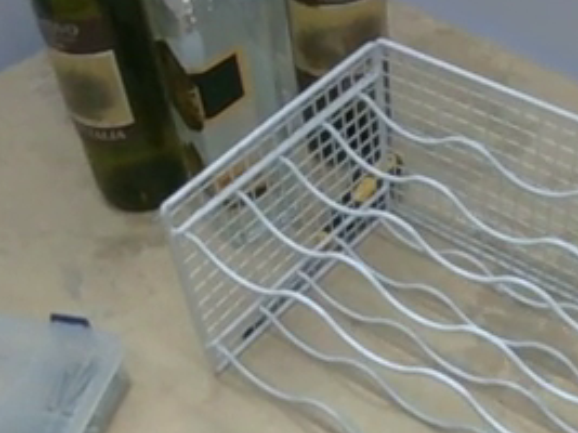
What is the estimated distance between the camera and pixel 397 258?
0.695 m

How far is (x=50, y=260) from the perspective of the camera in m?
0.741

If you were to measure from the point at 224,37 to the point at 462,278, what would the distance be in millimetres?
233

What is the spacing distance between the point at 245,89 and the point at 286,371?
0.188m

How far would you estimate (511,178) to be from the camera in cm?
74.7

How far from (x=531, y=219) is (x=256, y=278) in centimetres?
21.3

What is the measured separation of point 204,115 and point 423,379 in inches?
8.89

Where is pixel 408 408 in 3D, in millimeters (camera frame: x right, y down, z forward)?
(77, 123, 591)

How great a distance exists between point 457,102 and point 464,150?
0.076m

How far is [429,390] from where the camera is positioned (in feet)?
1.973

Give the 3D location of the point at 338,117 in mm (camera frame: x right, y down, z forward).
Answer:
(35, -64, 643)

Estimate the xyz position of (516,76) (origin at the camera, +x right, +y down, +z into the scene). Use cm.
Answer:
(20.7, -12.5, 85.4)

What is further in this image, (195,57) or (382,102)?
(382,102)

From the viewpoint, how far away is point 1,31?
0.952 metres

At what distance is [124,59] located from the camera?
26.72 inches

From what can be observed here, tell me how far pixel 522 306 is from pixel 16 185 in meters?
0.430

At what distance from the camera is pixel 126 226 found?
75.9 centimetres

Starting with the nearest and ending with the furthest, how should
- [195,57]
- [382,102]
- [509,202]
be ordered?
[195,57], [382,102], [509,202]

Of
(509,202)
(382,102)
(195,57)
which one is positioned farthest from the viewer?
(509,202)

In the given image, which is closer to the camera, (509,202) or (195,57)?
(195,57)

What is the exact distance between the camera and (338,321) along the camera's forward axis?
25.97 inches

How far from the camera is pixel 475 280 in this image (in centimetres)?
66.9
